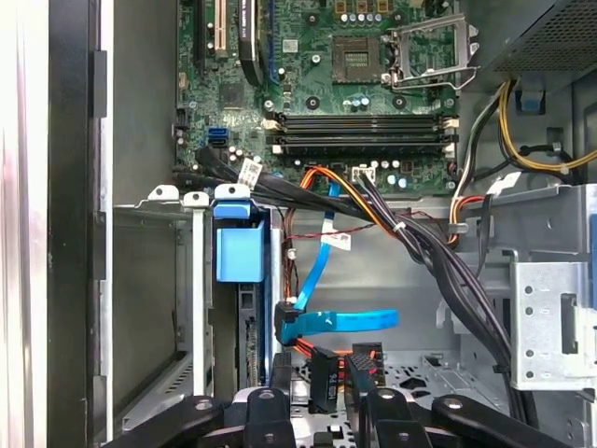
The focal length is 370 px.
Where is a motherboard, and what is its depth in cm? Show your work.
Position in the image: (284, 79)
Endpoints: (178, 98), (457, 98)
Apparent size = 457 - 178 = 279 px
Real size ≈ 24.3 cm
Depth = focal length · real size / apparent size = 370 · 24.3 / 279 = 32.2 cm
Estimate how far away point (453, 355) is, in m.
0.33
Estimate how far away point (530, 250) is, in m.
0.22
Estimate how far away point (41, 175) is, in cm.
34.5
